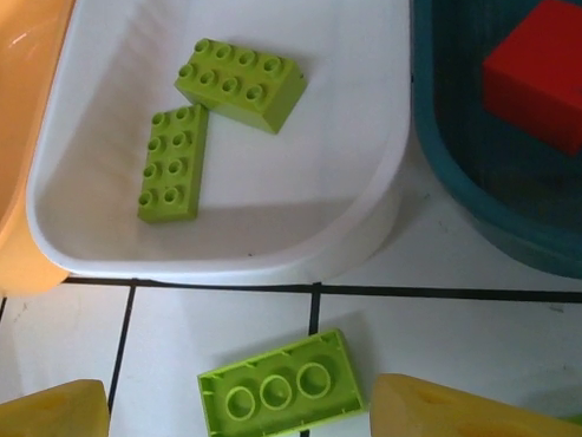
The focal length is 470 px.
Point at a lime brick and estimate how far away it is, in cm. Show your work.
Pixel: (279, 405)
Edge pixels: (266, 352), (290, 432)
Apparent size = √((290 − 266)² + (432 − 352)²) = 84 px
Actual size ≈ 3.1 cm
Depth = focal length × actual size / apparent size = 470 × 3.1 / 84 = 17.3 cm
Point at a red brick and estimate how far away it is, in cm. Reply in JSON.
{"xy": [547, 72], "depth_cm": 15.4}
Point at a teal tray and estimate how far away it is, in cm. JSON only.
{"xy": [463, 180], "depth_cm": 12.3}
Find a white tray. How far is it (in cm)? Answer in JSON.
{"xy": [321, 215], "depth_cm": 20.9}
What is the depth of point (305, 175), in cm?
22.0
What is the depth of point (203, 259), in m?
0.229
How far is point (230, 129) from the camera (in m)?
0.249
